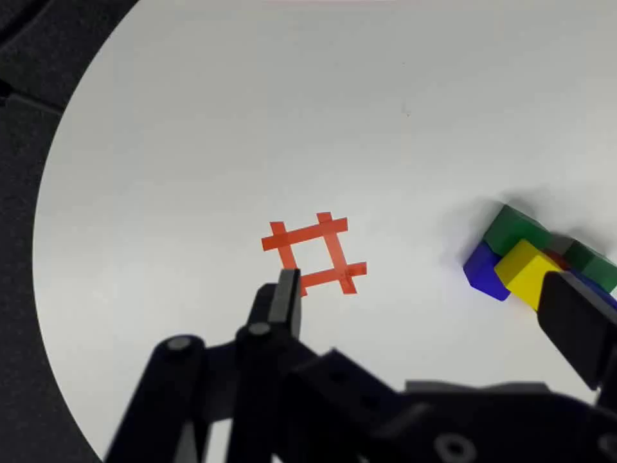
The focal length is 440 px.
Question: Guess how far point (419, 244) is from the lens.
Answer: about 56.8 cm

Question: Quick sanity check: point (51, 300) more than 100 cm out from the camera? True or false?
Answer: false

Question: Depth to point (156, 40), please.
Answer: about 52.3 cm

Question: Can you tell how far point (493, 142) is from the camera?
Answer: about 51.1 cm

